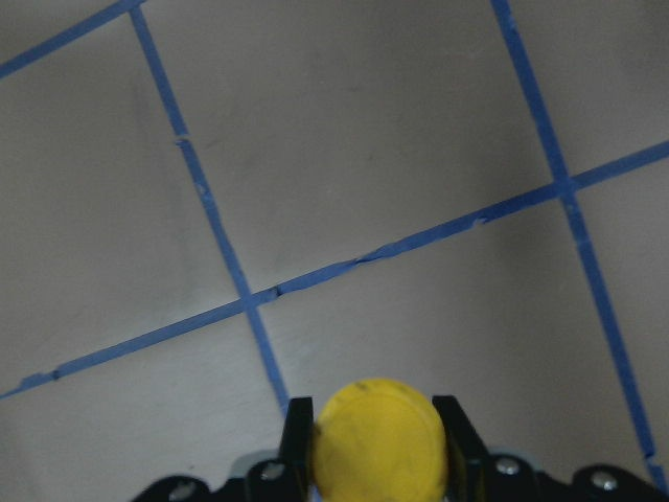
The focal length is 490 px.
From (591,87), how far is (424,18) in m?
0.118

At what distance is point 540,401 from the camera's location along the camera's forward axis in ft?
1.147

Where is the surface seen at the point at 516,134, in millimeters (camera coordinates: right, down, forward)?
(122, -80, 326)

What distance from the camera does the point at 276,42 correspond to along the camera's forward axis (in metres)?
0.339

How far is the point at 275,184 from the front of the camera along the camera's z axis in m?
0.354

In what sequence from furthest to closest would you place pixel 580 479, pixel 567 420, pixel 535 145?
pixel 567 420 > pixel 535 145 > pixel 580 479

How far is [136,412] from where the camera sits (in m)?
0.395

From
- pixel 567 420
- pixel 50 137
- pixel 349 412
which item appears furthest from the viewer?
pixel 50 137

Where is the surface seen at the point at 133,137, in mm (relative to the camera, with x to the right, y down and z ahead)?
(-152, -86, 363)

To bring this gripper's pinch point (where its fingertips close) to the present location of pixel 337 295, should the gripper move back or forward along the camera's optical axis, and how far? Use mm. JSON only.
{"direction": "forward", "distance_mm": 199}

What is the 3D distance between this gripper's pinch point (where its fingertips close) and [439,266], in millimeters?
201

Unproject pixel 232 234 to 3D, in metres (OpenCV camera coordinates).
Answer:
(-0.077, -0.013, 0.364)

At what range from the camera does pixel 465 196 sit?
33.7cm

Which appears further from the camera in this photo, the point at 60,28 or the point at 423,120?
the point at 60,28

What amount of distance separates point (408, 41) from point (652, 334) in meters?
0.261

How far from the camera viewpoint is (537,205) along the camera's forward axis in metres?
0.331

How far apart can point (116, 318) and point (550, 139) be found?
0.348 meters

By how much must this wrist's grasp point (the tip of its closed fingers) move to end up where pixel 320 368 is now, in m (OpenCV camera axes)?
(-0.024, 0.030, 0.208)

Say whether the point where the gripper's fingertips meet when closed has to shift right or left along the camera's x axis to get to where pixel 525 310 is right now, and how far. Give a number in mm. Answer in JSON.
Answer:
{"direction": "right", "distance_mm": 121}

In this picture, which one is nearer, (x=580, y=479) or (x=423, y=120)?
(x=580, y=479)

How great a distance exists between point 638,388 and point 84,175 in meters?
0.435

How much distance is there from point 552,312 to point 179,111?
0.304m

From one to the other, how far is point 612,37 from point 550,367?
22.4 centimetres

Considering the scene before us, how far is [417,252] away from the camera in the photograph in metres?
0.347

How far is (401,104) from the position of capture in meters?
0.334

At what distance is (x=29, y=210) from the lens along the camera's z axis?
0.384 meters
